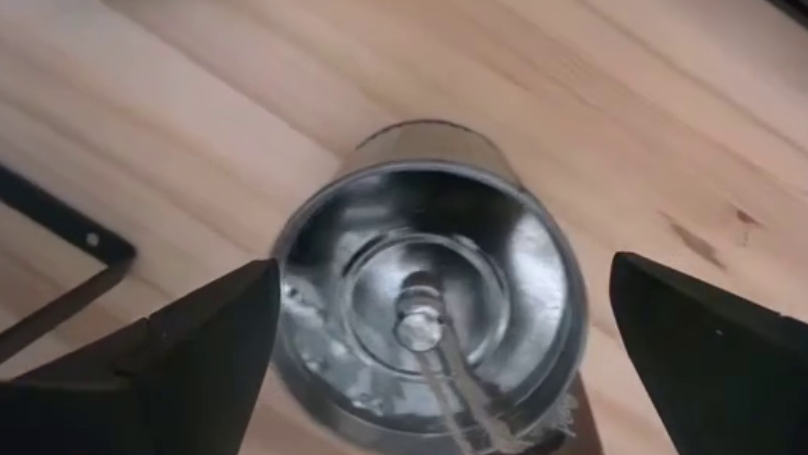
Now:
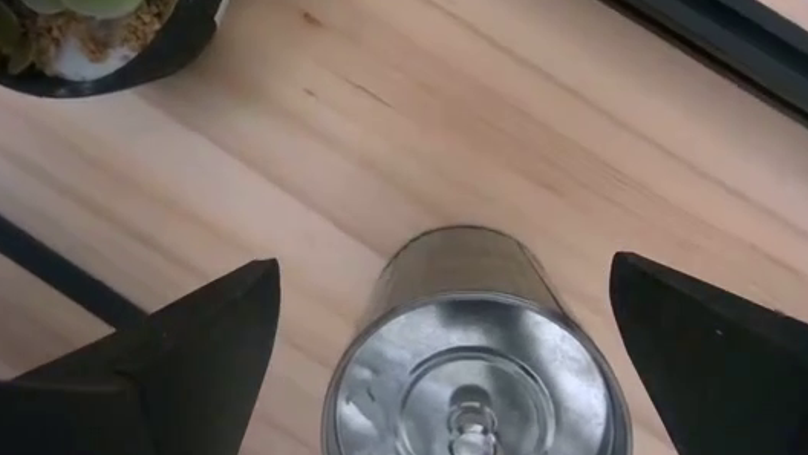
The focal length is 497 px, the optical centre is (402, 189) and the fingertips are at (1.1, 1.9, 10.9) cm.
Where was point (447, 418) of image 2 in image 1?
[395, 301]
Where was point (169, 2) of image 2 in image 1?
out of view
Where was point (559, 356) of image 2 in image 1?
[516, 236]
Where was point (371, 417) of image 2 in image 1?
[312, 301]
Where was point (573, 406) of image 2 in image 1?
[529, 290]
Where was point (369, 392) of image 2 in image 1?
[311, 280]
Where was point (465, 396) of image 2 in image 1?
[416, 280]
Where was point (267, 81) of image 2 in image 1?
out of view
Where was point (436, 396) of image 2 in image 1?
[384, 279]
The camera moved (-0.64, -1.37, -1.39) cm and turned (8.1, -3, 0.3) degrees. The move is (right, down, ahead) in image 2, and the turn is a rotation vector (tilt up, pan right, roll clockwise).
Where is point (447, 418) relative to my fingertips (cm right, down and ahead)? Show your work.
Match in image 1: (395, 301)
Lens distortion: small
Corrected for the turn = (395, 301) rotated by (-8.1, 3, -0.3) degrees = (422, 378)
Disparity in y = 378 − 418 = -40 px
Pixels from centre = 378 − 189 = 189 px
Depth = (focal length × move down − pixels from centre × move ahead) / disparity = (497 × (-1.37) − 189 × (-1.39)) / (-40) = (-680.89 − (-262.71)) / (-40) = -418.18 / (-40) = 10.5 cm
Right of the camera = (x − centre x) × depth / focal length = (447 − 402) × 10.5 / 497 = 1.0 cm
Down from the camera = (y − centre y) × depth / focal length = (418 − 189) × 10.5 / 497 = 4.8 cm
From the fingertips = (right, down, depth) − fingertips = (1.0, 4.8, 10.5) − (1.1, 1.9, 10.9) = (-0.1, 2.9, -0.4) cm
Between the fingers? no
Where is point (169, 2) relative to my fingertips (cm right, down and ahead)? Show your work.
Match in image 1: out of view, so can't triangulate
Estimated depth ≈ 15.5 cm
Right of the camera = (x − centre x) × depth / focal length = (169 − 402) × 15.5 / 497 = -7.3 cm
Down from the camera = (y − centre y) × depth / focal length = (2 − 189) × 15.5 / 497 = -5.8 cm
From the fingertips = (right, down, depth) − fingertips = (-7.3, -5.8, 15.5) − (1.1, 1.9, 10.9) = (-8.4, -7.7, 4.6) cm
Between the fingers? no
